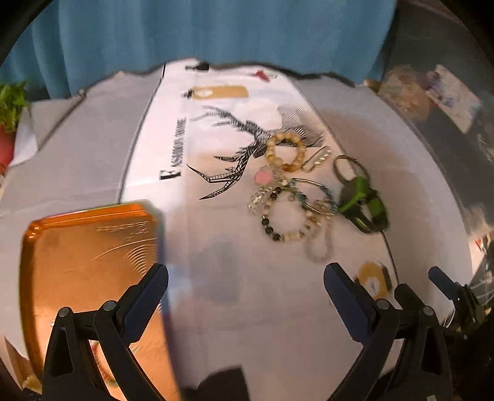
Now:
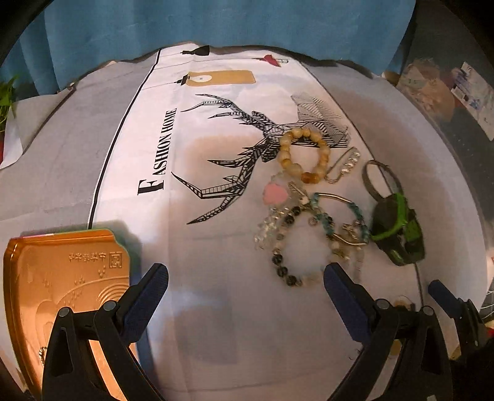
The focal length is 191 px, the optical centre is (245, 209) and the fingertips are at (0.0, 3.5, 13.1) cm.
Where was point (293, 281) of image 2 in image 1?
[278, 237]
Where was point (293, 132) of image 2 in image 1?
[277, 136]
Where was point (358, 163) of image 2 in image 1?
[330, 157]
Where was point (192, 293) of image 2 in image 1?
[203, 247]
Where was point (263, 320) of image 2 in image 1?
[256, 266]
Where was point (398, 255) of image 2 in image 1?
[362, 222]
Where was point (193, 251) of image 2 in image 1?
[204, 217]
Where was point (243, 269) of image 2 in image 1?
[240, 228]
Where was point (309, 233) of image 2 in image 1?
[288, 205]
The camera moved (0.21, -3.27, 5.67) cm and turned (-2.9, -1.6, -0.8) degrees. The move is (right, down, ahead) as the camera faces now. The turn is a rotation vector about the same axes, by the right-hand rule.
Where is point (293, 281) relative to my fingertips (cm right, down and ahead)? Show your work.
Match in image 1: (278, 237)
Lens distortion: too large to triangulate
Depth ≈ 12.7 cm
Right of the camera ≈ 3.5 cm
Down from the camera ≈ 5.2 cm
From the fingertips = (right, down, depth) − fingertips = (3.5, 5.2, 12.7) − (0.0, 3.5, 13.1) = (3.5, 1.7, -0.4) cm
Is that point where the fingertips would close? maybe
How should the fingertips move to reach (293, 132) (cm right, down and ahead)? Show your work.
Match in image 1: (277, 136)
Lens distortion: small
Without the rotation = (277, 136) rotated by (2.9, 1.6, 0.8) degrees = (284, 125)
Disparity in x = 284 − 293 = -9 px, too small to triangulate
Depth ≈ 18.6 cm
Right of the camera ≈ 5.1 cm
Down from the camera ≈ -8.2 cm
From the fingertips = (right, down, depth) − fingertips = (5.1, -8.2, 18.6) − (0.0, 3.5, 13.1) = (5.1, -11.7, 5.5) cm
Is that point where the fingertips would close? no
